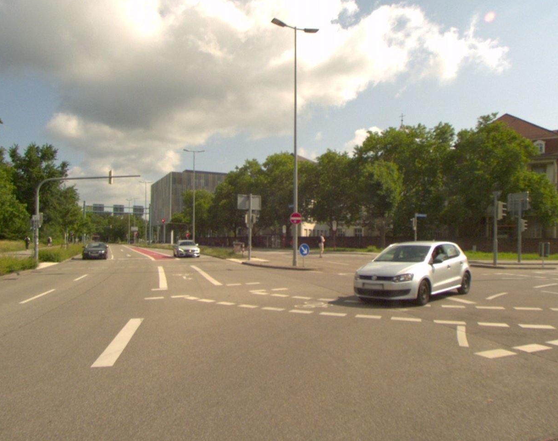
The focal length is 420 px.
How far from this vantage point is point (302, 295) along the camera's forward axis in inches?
474

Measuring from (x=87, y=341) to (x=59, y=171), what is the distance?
76074mm

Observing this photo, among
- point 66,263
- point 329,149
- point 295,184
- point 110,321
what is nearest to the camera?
point 110,321

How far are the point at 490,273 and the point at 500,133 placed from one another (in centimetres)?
4566

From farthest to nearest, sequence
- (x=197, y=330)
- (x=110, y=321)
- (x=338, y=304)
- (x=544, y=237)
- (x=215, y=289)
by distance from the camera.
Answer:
(x=544, y=237) > (x=215, y=289) > (x=338, y=304) > (x=110, y=321) > (x=197, y=330)

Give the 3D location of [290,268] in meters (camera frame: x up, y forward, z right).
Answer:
(-2.53, 21.79, 0.60)

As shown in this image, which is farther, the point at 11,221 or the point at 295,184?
the point at 295,184

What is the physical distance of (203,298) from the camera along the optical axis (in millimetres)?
11543

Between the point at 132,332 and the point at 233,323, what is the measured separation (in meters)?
1.90

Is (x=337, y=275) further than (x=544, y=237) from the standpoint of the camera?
No

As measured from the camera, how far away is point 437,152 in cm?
5856

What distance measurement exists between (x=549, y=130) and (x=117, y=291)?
74.6 meters

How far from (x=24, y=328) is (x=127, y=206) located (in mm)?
67773

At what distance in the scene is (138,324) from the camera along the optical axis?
7.99 m

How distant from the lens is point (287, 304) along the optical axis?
33.9 feet

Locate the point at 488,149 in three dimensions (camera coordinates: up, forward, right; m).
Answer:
(9.05, 55.03, 26.99)

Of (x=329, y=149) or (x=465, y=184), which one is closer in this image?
(x=465, y=184)

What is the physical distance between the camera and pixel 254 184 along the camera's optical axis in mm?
79004

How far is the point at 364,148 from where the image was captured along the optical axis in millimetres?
64243

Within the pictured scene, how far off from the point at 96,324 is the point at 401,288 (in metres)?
6.55

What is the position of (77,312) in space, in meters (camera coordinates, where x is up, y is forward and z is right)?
(-2.16, 9.61, -4.76)

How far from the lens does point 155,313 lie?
30.7 ft

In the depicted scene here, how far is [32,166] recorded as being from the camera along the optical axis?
2875 inches
